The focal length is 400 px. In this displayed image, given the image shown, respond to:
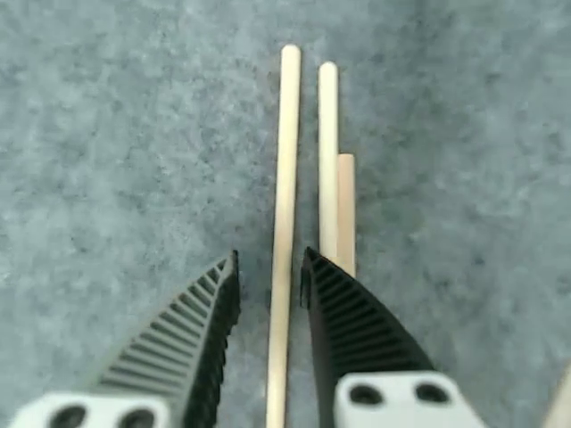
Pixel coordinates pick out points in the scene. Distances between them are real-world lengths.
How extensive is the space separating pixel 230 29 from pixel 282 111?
0.092ft

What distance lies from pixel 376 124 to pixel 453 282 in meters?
0.06

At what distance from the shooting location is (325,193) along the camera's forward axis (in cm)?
12.4

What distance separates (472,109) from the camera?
132 mm

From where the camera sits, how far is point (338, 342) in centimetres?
8.9

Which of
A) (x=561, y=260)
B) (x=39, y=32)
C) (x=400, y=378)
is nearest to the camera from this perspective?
(x=400, y=378)

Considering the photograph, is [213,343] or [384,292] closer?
[213,343]

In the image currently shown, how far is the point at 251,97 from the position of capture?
12.2cm

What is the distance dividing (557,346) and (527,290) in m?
0.03

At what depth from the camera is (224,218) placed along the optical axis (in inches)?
4.85

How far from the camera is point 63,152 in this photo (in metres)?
0.12

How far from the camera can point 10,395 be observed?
0.389 ft

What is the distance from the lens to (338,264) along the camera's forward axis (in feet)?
0.41

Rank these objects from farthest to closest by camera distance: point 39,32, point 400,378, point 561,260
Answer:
1. point 561,260
2. point 39,32
3. point 400,378

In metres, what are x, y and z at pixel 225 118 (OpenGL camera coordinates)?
(-0.018, 0.029, -0.121)

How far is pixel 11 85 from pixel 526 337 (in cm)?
18.3

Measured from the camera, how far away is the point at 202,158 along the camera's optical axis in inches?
4.76

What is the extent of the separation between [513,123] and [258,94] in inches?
3.36

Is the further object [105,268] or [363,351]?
[105,268]

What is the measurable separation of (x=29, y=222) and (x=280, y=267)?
2.90 inches

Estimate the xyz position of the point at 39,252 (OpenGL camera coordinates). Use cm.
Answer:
(-7.1, -1.1, -11.7)

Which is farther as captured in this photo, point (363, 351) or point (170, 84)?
point (170, 84)

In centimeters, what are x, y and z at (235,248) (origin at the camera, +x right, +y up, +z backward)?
(-1.5, -1.1, -12.4)
